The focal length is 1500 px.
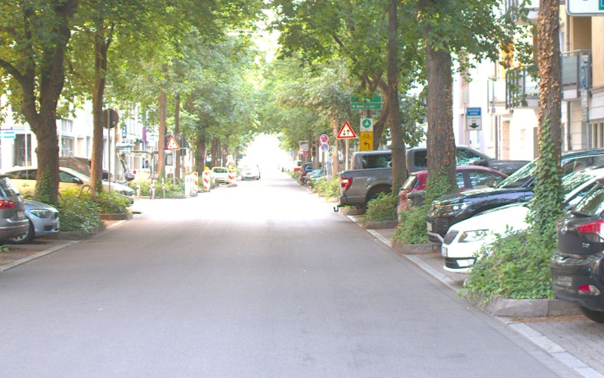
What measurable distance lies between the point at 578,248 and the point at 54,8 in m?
16.9

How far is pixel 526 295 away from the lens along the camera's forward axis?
15579mm

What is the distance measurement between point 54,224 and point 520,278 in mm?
17233

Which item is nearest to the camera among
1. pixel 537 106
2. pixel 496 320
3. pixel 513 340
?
pixel 513 340

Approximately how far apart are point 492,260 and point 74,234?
635 inches

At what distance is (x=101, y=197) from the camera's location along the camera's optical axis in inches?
1493

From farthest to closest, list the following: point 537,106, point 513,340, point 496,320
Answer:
1. point 537,106
2. point 496,320
3. point 513,340

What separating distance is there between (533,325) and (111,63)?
31.7 m

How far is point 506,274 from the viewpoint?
1592cm

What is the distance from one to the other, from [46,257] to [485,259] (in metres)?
11.2

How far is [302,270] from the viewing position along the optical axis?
73.9 feet

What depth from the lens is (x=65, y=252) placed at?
28.3 metres

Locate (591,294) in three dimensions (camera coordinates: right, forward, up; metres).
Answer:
(2.54, 13.25, -0.92)

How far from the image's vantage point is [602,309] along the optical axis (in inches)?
525

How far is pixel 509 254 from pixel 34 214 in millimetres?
14151

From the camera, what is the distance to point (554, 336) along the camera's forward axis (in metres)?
14.0

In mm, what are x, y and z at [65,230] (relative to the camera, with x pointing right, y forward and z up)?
(-5007, 31587, -859)

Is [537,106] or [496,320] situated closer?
[496,320]

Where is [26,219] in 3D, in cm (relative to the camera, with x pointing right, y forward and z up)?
(-530, 2872, -58)

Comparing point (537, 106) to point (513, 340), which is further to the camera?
point (537, 106)

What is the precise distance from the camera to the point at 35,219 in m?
29.3

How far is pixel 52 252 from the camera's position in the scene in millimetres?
27813
